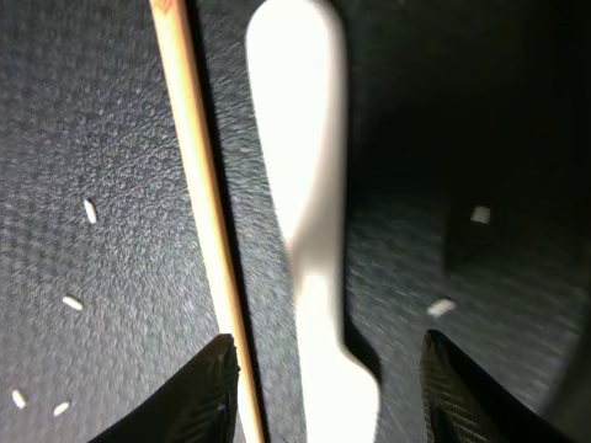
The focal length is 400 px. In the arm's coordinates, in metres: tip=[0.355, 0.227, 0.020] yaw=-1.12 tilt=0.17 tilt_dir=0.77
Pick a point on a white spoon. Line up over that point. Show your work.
White spoon: at (296, 32)
Spot straight below the gripper: (333, 309)
Error right in the picture ≈ -0.009 m
Error up in the picture ≈ 0.077 m
Picture right, in the arm's axes = (cos(yaw), sin(yaw)) = (cos(-1.12), sin(-1.12)) = (0.436, -0.900)
Picture up, in the arm's axes = (-sin(yaw), cos(yaw)) = (0.900, 0.436)
Move = error right × picture right + error up × picture up = -0.009 × (0.436, -0.900) + 0.077 × (0.900, 0.436) = (0.065, 0.042) m
New position = tip + move = (0.355, 0.227) + (0.065, 0.042) = (0.420, 0.269) m
Distance to move = √(0.065² + 0.042²) = 0.077 m
Lined up to begin with (within 0.02 m)? 0.077 ≥ 0.02, so no
